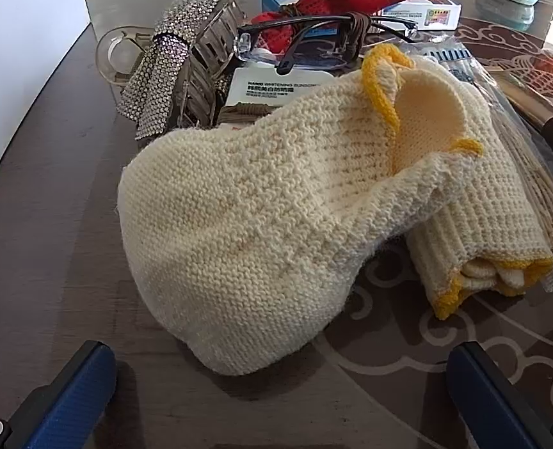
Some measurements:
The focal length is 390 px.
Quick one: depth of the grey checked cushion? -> no grey checked cushion visible
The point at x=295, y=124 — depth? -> ~8.9 centimetres
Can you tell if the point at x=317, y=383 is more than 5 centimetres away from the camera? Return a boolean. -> true
